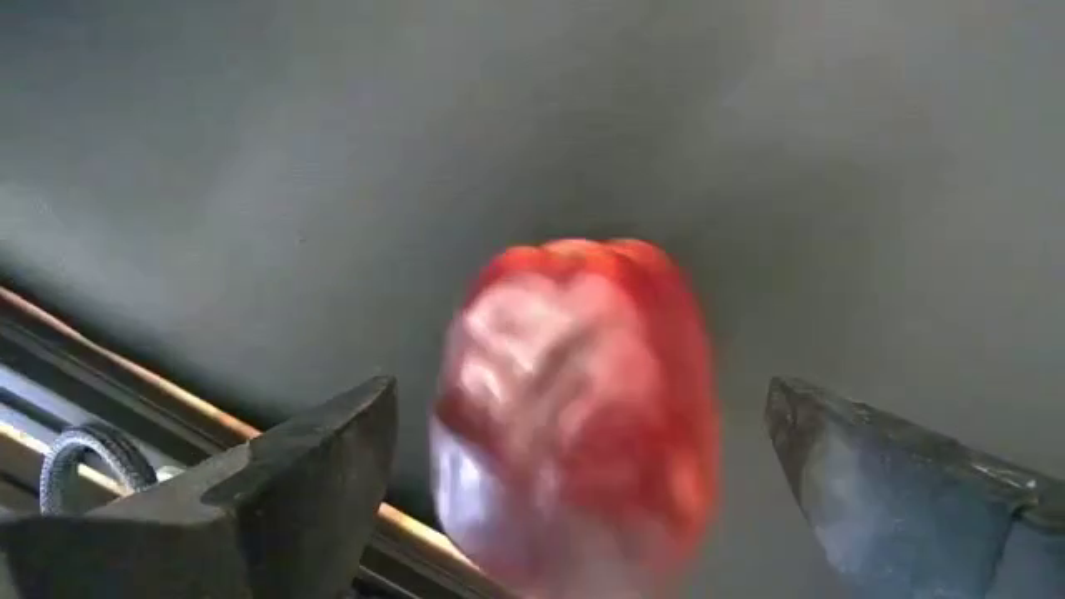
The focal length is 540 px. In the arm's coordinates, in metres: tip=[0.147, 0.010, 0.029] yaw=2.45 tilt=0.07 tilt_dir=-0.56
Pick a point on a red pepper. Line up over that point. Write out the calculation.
Red pepper: pixel (578, 408)
Spot straight below the gripper: (586, 389)
Offset right in the image ≈ -0.002 m
Offset up in the image ≈ -0.003 m
Image right, in the arm's axes = (cos(yaw), sin(yaw)) = (cos(2.45), sin(2.45)) = (-0.770, 0.638)
Image up, in the arm's axes = (-sin(yaw), cos(yaw)) = (-0.638, -0.770)
Move = offset right × image right + offset up × image up = -0.002 × (-0.770, 0.638) + (-0.003) × (-0.638, -0.770) = (0.003, 0.001) m
New position = tip + move = (0.147, 0.010) + (0.003, 0.001) = (0.150, 0.011) m
Length of the move = √(0.003² + 0.001²) = 0.003 m
Lined up already (within 0.02 m)? 0.003 < 0.02, so yes
